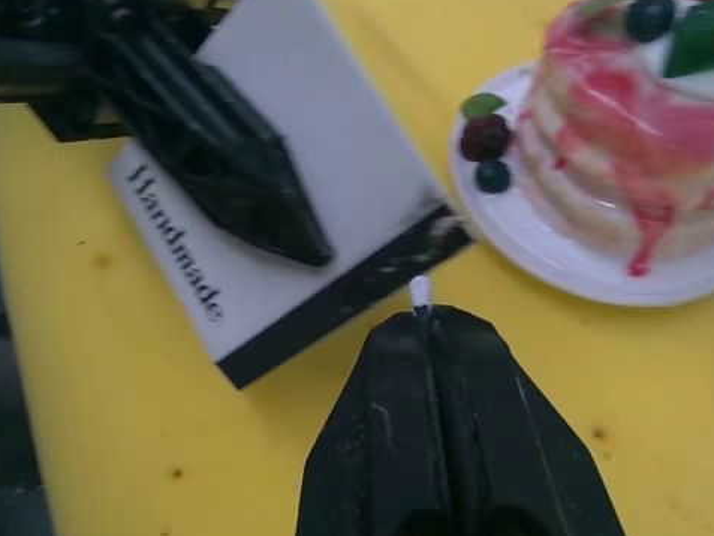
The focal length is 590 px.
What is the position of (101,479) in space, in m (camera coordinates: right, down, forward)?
(-0.077, 0.064, 0.177)

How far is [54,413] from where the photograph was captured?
186mm

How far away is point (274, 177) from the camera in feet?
0.44

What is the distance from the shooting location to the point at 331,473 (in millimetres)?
65

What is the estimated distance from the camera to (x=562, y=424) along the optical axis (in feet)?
0.22

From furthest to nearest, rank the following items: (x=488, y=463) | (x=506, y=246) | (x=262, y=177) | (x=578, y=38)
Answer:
(x=506, y=246) > (x=578, y=38) > (x=262, y=177) > (x=488, y=463)

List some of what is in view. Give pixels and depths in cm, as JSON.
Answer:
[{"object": "match", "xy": [421, 294], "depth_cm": 10.7}]

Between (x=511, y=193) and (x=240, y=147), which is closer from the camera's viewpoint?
(x=240, y=147)

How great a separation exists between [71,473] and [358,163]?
130 mm

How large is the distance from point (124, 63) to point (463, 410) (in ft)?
0.39

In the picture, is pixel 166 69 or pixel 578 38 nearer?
pixel 166 69

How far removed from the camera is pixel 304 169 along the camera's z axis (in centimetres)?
13.7

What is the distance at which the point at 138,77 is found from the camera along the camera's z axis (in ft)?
0.46

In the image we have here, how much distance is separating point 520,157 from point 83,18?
0.485ft

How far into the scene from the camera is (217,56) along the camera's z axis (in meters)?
0.14

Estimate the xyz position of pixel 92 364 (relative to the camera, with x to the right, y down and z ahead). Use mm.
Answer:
(-87, 32, 195)

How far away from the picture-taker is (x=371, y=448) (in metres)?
0.07

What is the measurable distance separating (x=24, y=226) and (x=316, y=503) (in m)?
0.20
